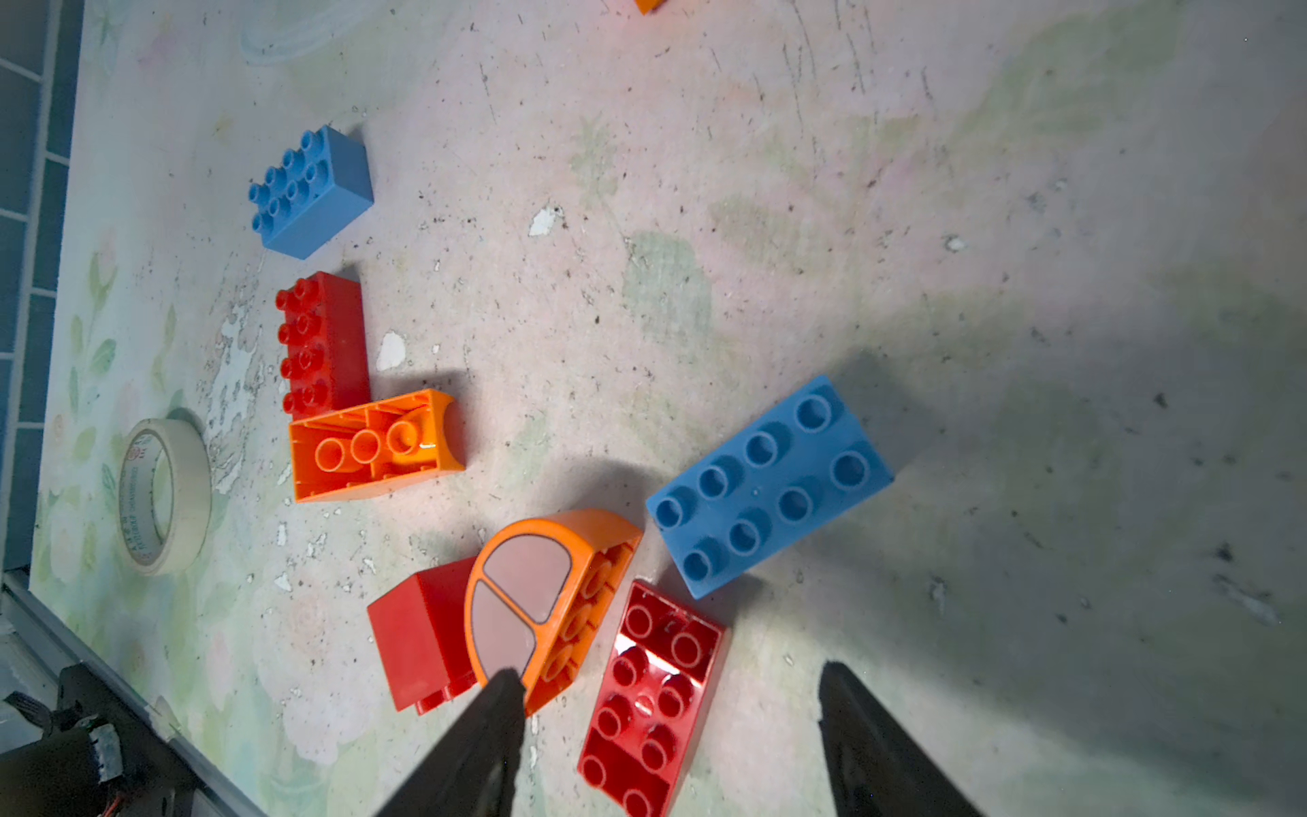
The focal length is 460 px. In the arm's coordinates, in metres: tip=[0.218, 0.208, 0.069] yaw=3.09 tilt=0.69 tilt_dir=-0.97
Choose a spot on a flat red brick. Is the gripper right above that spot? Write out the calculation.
Flat red brick: at (636, 749)
Going straight down, the gripper lands at: (735, 613)
Error right in the picture ~ -0.029 m
Error up in the picture ~ -0.041 m
Picture right, in the arm's axes = (cos(yaw), sin(yaw)) = (cos(3.09), sin(3.09)) = (-0.999, 0.052)
Picture up, in the arm's axes = (-sin(yaw), cos(yaw)) = (-0.052, -0.999)
Move = error right * picture right + error up * picture up = -0.029 * (-0.999, 0.052) + (-0.041) * (-0.052, -0.999) = (0.031, 0.039) m
Goal = tip + move = (0.218, 0.208) + (0.031, 0.039) = (0.249, 0.247) m
Distance to move = sqrt(0.031**2 + 0.039**2) = 0.050 m
Lined up (within 0.02 m)? 0.050 >= 0.02, so no
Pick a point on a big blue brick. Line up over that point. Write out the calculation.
Big blue brick: at (767, 480)
Going straight down, the gripper lands at: (735, 613)
Error right in the picture ~ 0.013 m
Error up in the picture ~ 0.039 m
Picture right, in the arm's axes = (cos(yaw), sin(yaw)) = (cos(3.09), sin(3.09)) = (-0.999, 0.052)
Picture up, in the arm's axes = (-sin(yaw), cos(yaw)) = (-0.052, -0.999)
Move = error right * picture right + error up * picture up = 0.013 * (-0.999, 0.052) + 0.039 * (-0.052, -0.999) = (-0.015, -0.038) m
Goal = tip + move = (0.218, 0.208) + (-0.015, -0.038) = (0.203, 0.170) m
Distance to move = sqrt((-0.015)**2 + (-0.038)**2) = 0.041 m
Lined up before the move (within 0.02 m)? 0.041 >= 0.02, so no
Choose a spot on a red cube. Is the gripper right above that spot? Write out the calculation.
Red cube: at (417, 649)
Going straight down, the gripper lands at: (735, 613)
Error right in the picture ~ -0.112 m
Error up in the picture ~ -0.022 m
Picture right, in the arm's axes = (cos(yaw), sin(yaw)) = (cos(3.09), sin(3.09)) = (-0.999, 0.052)
Picture up, in the arm's axes = (-sin(yaw), cos(yaw)) = (-0.052, -0.999)
Move = error right * picture right + error up * picture up = -0.112 * (-0.999, 0.052) + (-0.022) * (-0.052, -0.999) = (0.113, 0.016) m
Goal = tip + move = (0.218, 0.208) + (0.113, 0.016) = (0.331, 0.224) m
Distance to move = sqrt(0.113**2 + 0.016**2) = 0.114 m
Lined up (within 0.02 m)? 0.114 >= 0.02, so no
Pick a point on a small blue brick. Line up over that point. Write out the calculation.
Small blue brick: at (311, 193)
Going straight down, the gripper lands at: (735, 613)
Error right in the picture ~ -0.209 m
Error up in the picture ~ 0.162 m
Picture right, in the arm's axes = (cos(yaw), sin(yaw)) = (cos(3.09), sin(3.09)) = (-0.999, 0.052)
Picture up, in the arm's axes = (-sin(yaw), cos(yaw)) = (-0.052, -0.999)
Move = error right * picture right + error up * picture up = -0.209 * (-0.999, 0.052) + 0.162 * (-0.052, -0.999) = (0.200, -0.173) m
Goal = tip + move = (0.218, 0.208) + (0.200, -0.173) = (0.418, 0.035) m
Distance to move = sqrt(0.200**2 + (-0.173)**2) = 0.264 m
Lined up before the move (within 0.02 m)? 0.264 >= 0.02, so no
